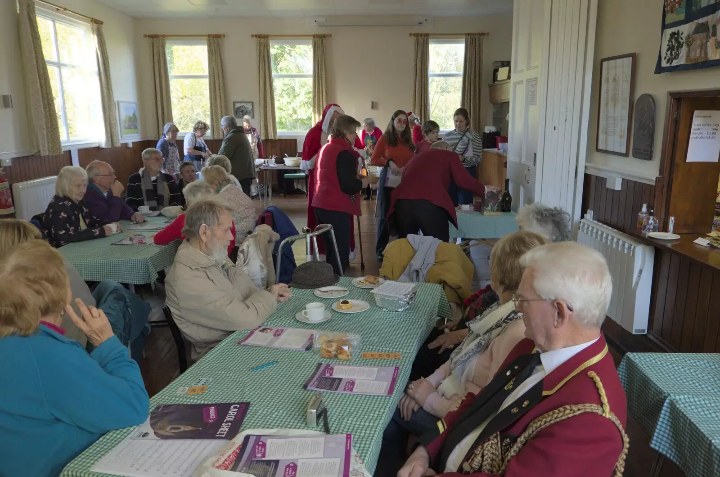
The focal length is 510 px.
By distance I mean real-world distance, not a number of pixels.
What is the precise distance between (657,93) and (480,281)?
2.18 metres

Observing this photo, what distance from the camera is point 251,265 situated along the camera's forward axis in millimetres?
2947

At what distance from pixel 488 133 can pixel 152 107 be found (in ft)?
21.2

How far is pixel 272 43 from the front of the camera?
9883 mm

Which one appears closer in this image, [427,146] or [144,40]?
[427,146]

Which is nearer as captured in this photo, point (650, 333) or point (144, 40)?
point (650, 333)

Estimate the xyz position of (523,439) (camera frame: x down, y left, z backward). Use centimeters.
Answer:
(46, -37, -114)

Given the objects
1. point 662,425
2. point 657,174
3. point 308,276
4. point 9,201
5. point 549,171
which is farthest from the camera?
point 9,201

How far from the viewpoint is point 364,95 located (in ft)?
33.0

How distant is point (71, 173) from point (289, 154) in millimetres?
6886

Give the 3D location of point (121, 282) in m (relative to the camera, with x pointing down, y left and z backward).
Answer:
(0.27, 1.48, -3.15)

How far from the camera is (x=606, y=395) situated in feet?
3.60

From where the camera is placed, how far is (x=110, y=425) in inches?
51.6

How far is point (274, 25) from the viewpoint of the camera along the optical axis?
32.0 feet

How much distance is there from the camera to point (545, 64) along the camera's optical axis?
153 inches

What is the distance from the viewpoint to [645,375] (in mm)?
1709

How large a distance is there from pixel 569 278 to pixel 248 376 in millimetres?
1019

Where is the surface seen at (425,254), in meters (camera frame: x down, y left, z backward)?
(0.09, -0.40, -3.08)

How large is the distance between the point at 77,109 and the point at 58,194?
189 inches

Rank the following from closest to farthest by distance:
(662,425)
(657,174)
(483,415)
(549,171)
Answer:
(483,415) < (662,425) < (657,174) < (549,171)

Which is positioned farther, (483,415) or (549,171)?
(549,171)

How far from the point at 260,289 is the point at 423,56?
7.99m

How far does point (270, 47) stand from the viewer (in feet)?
32.4
